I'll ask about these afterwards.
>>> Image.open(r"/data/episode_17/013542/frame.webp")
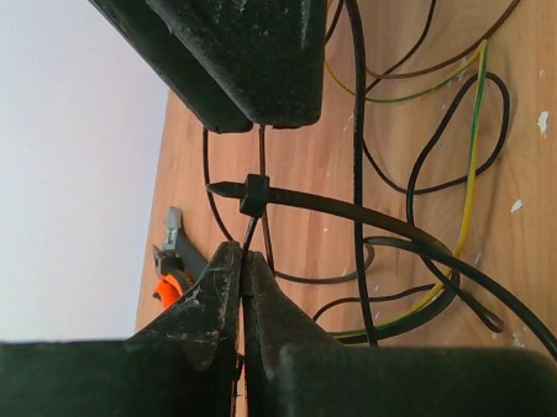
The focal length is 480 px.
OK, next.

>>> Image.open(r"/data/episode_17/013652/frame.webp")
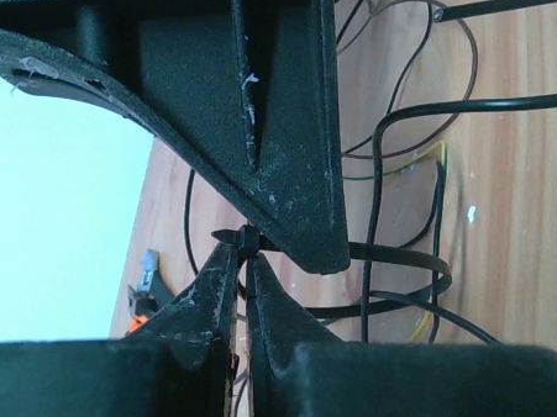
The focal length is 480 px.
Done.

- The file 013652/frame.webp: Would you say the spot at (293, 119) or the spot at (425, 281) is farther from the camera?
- I'd go with the spot at (425, 281).
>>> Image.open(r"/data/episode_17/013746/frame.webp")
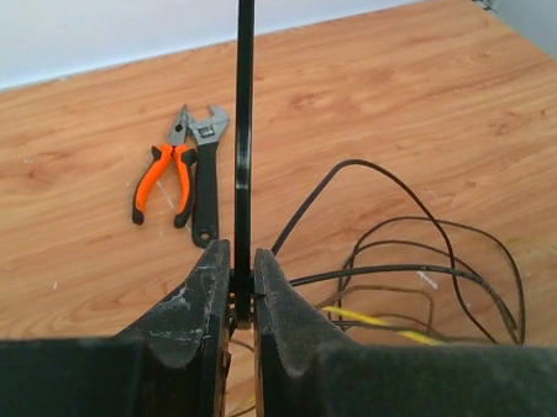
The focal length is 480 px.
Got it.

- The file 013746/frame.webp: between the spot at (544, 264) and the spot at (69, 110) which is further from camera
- The spot at (69, 110) is the farther one.
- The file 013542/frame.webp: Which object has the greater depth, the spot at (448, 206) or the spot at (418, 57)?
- The spot at (418, 57) is further away.
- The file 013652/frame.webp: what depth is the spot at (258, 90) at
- About 5.0 inches.
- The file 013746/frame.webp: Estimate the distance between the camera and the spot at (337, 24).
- Roughly 27.5 inches from the viewpoint.
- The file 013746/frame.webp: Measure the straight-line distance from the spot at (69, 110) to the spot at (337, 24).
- Somewhere around 15.6 inches.
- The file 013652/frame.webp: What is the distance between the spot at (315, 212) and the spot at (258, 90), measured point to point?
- 1.4 inches
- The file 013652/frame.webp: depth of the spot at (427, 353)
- Maybe 1.4 inches.
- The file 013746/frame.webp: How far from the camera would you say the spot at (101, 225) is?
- The depth is 17.5 inches.
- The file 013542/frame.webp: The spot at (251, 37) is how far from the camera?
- The camera is 3.2 inches from the spot at (251, 37).
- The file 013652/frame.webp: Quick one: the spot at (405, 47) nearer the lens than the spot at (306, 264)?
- no
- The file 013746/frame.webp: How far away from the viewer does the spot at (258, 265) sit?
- I'd estimate 4.8 inches.
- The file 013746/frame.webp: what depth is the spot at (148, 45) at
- Approximately 24.5 inches.
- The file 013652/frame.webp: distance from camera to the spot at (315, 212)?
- Approximately 5.1 inches.
